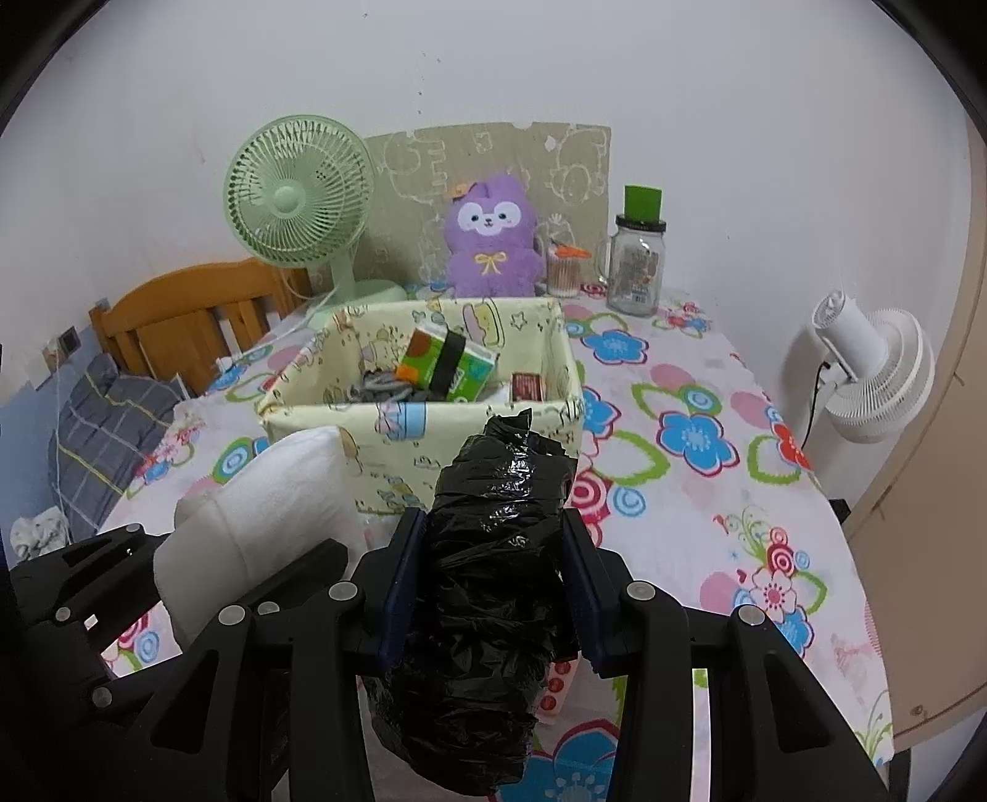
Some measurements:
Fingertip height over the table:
10.4 centimetres
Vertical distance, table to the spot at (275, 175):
24.5 centimetres
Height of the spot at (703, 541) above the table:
0.0 centimetres
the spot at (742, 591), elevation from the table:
0.0 centimetres
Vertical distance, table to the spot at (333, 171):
22.9 centimetres
